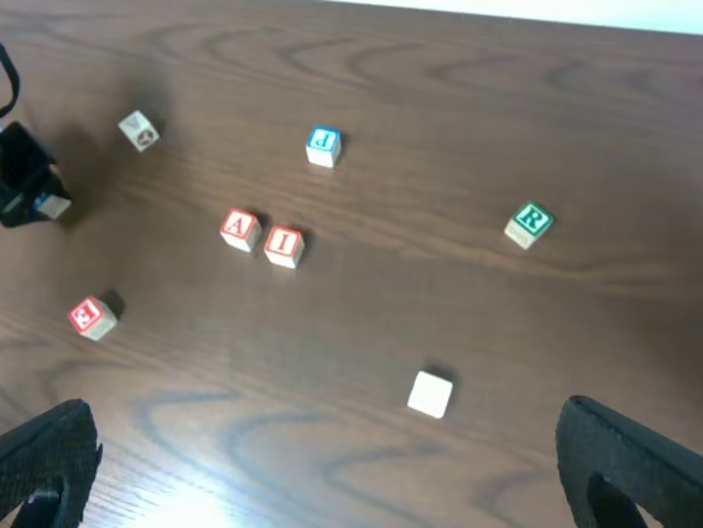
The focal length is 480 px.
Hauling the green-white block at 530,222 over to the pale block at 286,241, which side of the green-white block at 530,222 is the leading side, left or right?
left
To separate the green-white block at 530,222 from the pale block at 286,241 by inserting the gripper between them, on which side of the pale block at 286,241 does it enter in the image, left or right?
right
